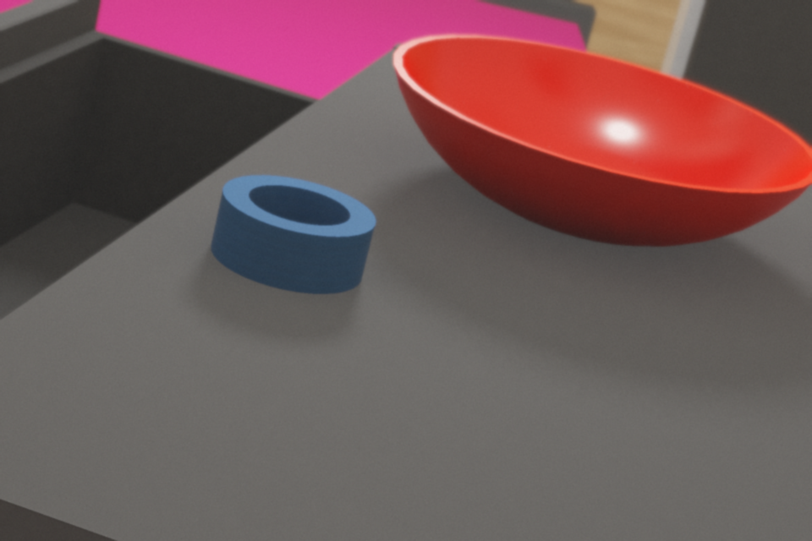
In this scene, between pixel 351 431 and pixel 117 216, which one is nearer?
pixel 351 431

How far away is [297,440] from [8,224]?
40.1 cm

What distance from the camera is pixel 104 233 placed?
90.0 centimetres

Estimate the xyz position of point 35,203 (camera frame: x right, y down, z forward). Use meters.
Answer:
(-0.168, -0.030, 0.880)

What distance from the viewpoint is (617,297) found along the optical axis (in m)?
0.643

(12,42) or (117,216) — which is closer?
(12,42)

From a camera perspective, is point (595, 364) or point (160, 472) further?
point (595, 364)

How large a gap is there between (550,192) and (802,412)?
0.118 metres

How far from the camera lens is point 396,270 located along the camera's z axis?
0.619m

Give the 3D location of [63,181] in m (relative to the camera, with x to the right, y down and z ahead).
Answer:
(-0.160, -0.042, 0.906)

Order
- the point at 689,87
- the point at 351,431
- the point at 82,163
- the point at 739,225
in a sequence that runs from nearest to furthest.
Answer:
the point at 351,431
the point at 739,225
the point at 689,87
the point at 82,163

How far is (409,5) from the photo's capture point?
2.051 meters

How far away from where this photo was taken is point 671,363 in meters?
0.600

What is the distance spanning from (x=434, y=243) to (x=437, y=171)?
3.15 inches

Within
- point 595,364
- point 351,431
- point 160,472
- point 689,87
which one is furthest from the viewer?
point 689,87

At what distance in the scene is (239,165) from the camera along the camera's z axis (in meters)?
0.678

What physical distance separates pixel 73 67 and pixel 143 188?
7.2 centimetres

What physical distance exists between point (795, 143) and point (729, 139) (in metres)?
0.034

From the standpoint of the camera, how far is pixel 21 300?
80.9cm

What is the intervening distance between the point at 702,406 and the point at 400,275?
0.347 feet

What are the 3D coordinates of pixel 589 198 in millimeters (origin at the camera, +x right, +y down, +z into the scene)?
(61, -24, 647)

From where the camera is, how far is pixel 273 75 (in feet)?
5.524

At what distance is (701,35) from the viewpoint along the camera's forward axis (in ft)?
10.921
